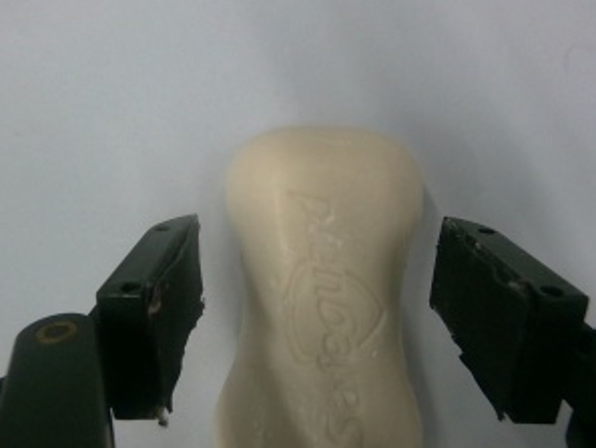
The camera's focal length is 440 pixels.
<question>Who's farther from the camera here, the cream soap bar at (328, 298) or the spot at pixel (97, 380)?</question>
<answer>cream soap bar at (328, 298)</answer>
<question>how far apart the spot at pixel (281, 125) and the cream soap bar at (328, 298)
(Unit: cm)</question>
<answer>6.1</answer>
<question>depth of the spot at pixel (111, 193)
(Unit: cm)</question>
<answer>13.2</answer>
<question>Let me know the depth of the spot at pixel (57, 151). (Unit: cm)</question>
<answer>13.3</answer>
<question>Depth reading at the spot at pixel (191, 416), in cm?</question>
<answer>12.6</answer>
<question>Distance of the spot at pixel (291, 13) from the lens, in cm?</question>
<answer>14.2</answer>
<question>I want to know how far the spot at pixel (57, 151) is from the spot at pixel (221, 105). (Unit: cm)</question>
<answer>5.4</answer>
